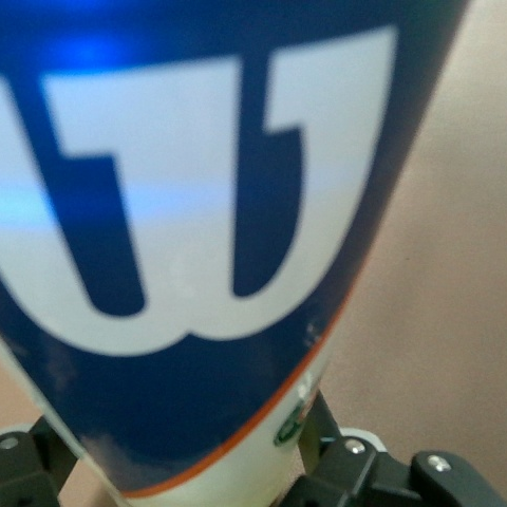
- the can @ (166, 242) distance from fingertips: 121 millimetres
